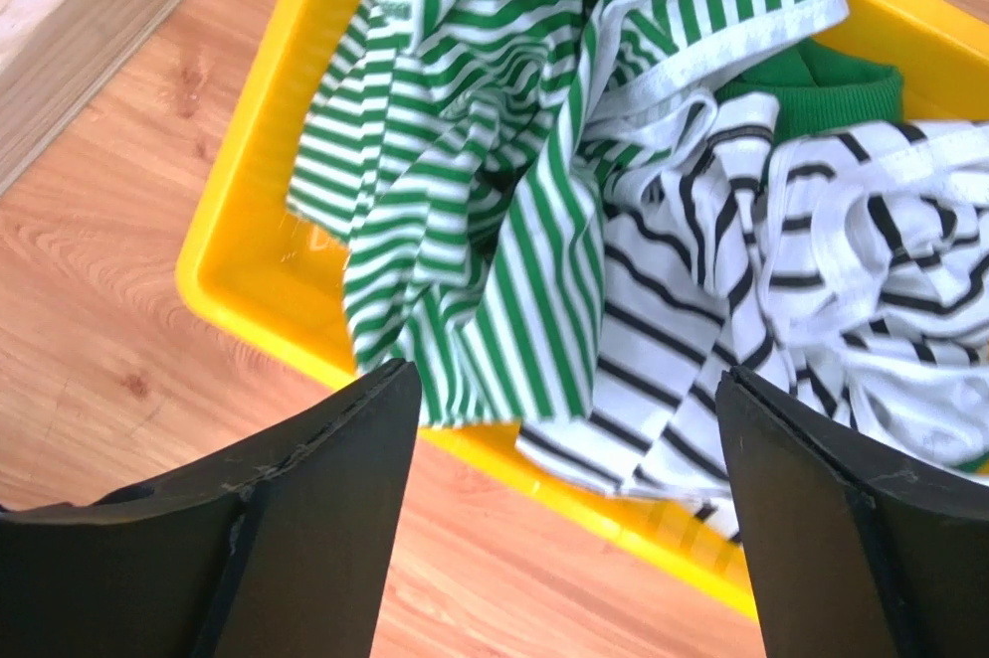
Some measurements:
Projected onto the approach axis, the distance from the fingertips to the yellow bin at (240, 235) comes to 12.3 cm.
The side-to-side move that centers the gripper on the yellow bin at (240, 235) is 14.8 cm left.
